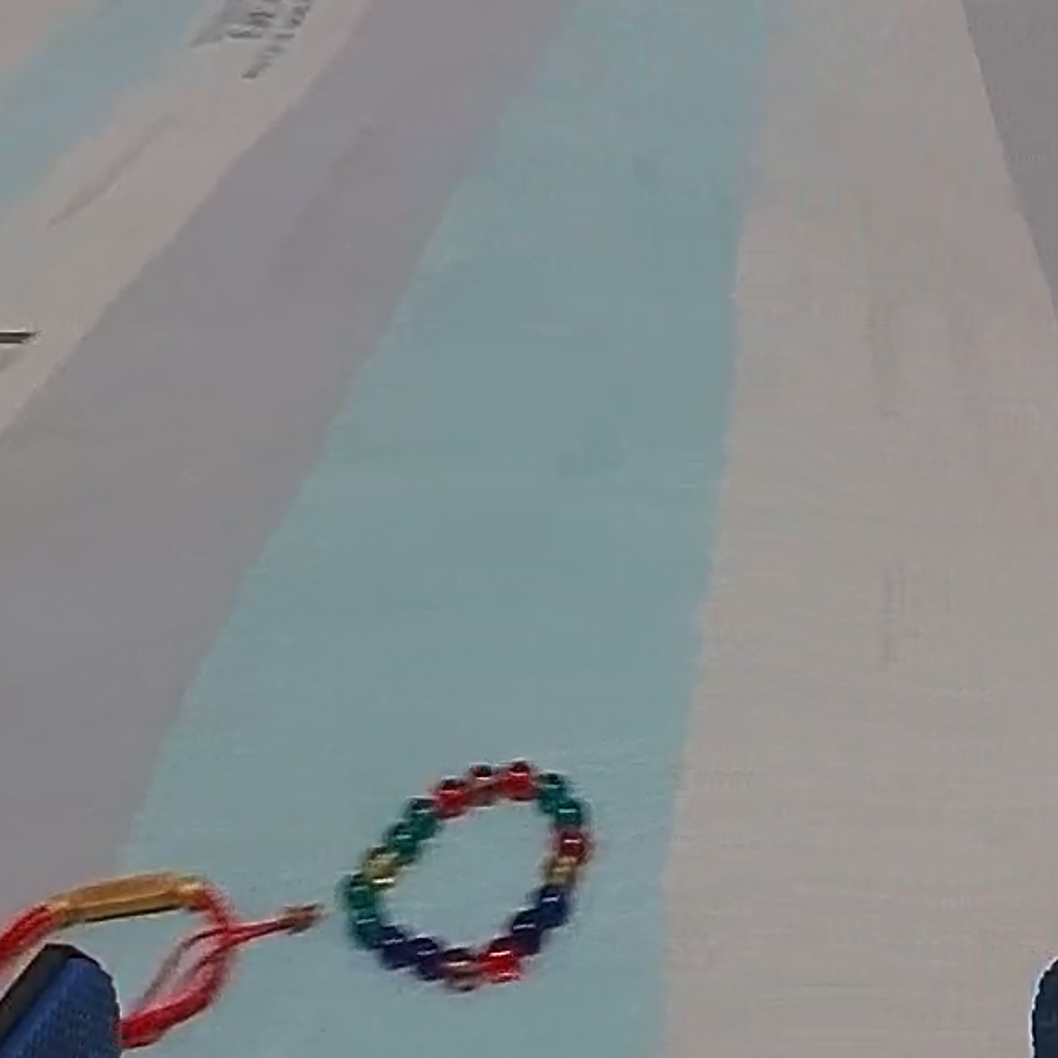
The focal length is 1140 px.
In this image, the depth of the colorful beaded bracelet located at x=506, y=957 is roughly 270 mm.
